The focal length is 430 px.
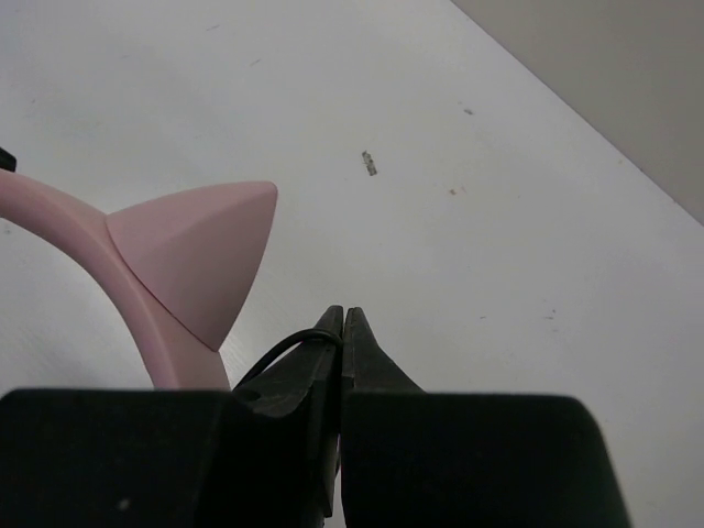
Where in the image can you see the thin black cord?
(281, 350)

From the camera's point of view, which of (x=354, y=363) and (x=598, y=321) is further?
(x=598, y=321)

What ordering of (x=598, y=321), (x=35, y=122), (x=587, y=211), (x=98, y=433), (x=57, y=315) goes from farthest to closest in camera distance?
(x=587, y=211), (x=598, y=321), (x=35, y=122), (x=57, y=315), (x=98, y=433)

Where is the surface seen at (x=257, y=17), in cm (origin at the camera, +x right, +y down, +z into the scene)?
(-12.4, -29.2, 51.2)

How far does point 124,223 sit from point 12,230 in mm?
330

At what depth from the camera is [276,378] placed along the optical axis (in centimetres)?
8.4

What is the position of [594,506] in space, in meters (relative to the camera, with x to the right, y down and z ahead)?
(0.015, 0.016, 0.028)

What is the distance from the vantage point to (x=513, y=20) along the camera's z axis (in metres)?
0.587

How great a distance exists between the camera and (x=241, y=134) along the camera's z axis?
447 millimetres

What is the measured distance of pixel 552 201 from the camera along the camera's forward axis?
531 mm

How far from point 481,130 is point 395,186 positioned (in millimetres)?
156

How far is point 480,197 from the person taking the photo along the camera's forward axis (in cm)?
50.2

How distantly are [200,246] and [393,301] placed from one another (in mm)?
319

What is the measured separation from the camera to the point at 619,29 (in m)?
0.513

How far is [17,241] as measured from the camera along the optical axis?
0.355 m

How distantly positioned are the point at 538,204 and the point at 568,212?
4.2 cm

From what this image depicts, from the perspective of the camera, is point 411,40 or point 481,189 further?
point 411,40

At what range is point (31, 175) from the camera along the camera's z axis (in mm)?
376
